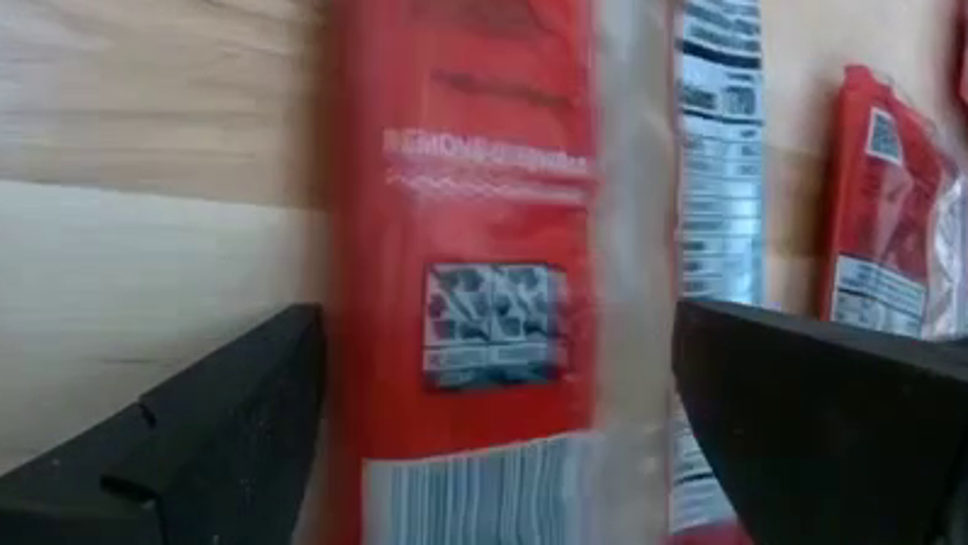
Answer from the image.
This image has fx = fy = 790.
the red popcorn bag @ (521, 317) lateral offset from jaws = right: 0.2 inches
the red popcorn bag @ (521, 317) along-axis offset from the gripper tips = 0.2 inches
